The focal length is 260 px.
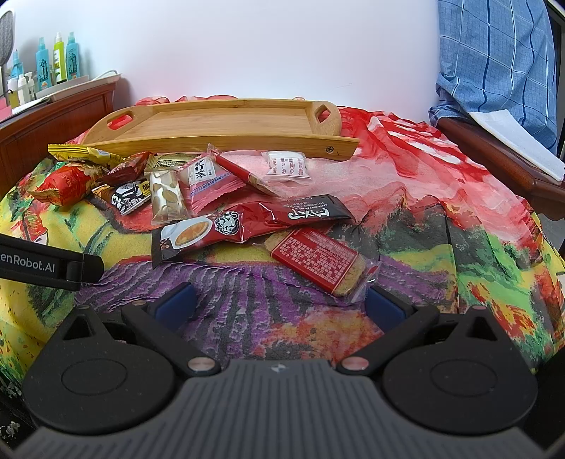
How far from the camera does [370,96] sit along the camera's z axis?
0.661 meters

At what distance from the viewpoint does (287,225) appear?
0.596 ft

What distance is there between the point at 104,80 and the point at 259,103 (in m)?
0.505

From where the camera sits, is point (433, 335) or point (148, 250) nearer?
point (433, 335)

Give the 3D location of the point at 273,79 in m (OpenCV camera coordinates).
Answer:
(-0.018, -0.408, 0.662)

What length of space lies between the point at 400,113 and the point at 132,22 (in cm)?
88.3

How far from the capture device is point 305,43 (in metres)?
0.593

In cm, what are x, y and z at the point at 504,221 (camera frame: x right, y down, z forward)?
(25.1, -0.4, 21.4)

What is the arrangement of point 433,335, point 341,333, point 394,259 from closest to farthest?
1. point 433,335
2. point 341,333
3. point 394,259

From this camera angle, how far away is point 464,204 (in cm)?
21.9

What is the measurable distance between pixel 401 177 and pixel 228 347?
0.784 ft

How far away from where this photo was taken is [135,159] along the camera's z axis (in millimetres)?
228

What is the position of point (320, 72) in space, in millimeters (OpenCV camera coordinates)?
(113, -424, 639)

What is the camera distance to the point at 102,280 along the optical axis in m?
0.151

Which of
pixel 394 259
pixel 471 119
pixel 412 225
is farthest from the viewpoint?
pixel 471 119

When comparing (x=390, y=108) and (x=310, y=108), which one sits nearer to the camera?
(x=310, y=108)

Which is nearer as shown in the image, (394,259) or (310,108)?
(394,259)

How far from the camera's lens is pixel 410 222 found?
20.4 centimetres

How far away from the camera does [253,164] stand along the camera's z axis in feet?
0.861

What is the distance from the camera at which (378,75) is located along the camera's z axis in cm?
62.1

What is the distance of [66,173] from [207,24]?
639 mm

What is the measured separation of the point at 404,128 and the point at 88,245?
60.7 centimetres

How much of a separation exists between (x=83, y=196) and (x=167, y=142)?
112 millimetres
